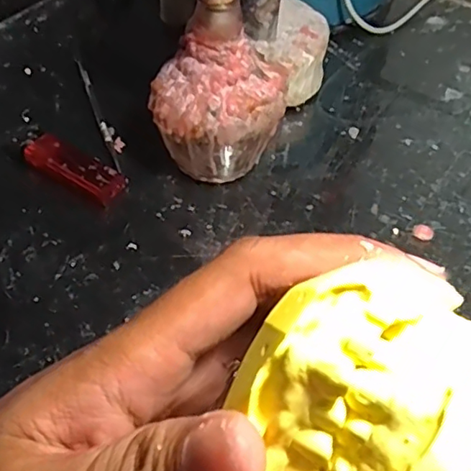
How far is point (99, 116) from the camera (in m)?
0.39
